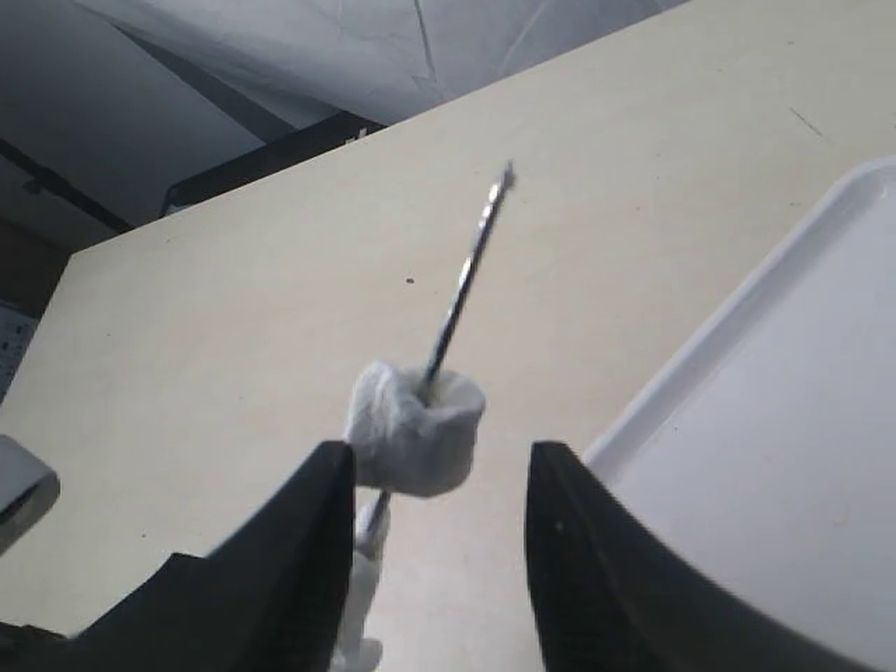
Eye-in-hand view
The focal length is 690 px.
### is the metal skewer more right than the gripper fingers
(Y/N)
Y

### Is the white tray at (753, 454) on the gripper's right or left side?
right

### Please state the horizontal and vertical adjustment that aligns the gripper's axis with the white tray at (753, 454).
14.2 cm to the right and 10.1 cm down

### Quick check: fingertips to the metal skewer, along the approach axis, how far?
39.5 cm

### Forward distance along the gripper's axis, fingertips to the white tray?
16.9 cm

